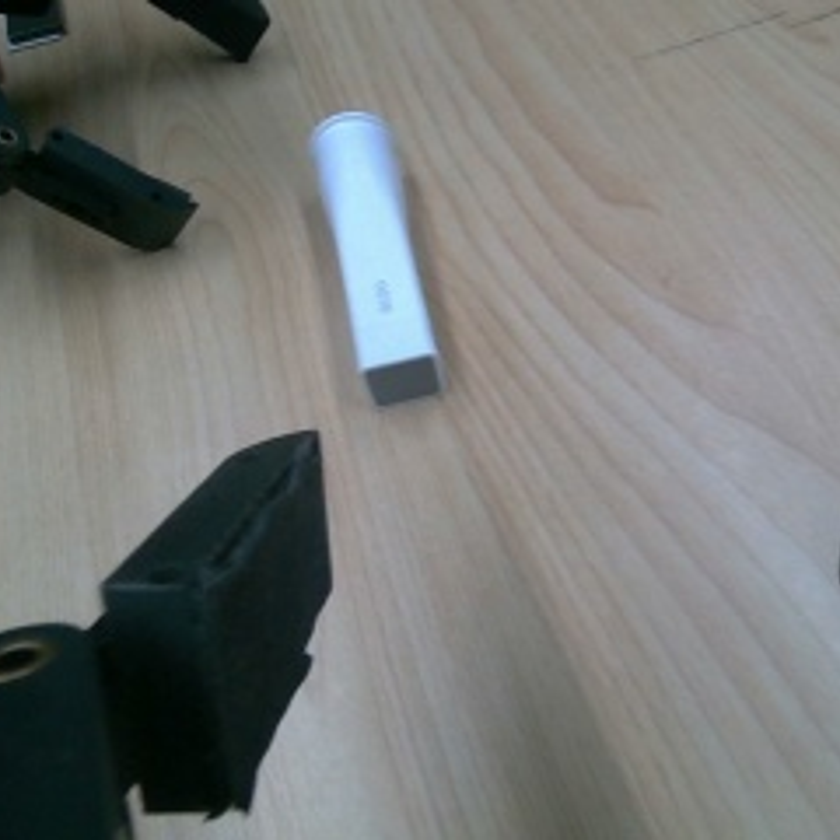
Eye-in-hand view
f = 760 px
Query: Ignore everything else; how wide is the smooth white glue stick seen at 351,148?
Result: approximately 1.9 cm
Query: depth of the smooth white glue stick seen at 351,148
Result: approximately 21.4 cm
